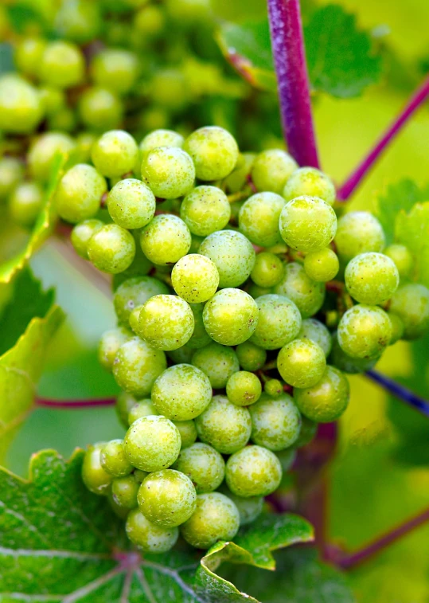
<question>What's the green grape near (138,366)'s width?</question>
<answer>0.5 in.</answer>
<question>Give me the depth of the green grape near (138,366).
a. 9.6 in
b. 18.0 in</question>
<answer>a</answer>
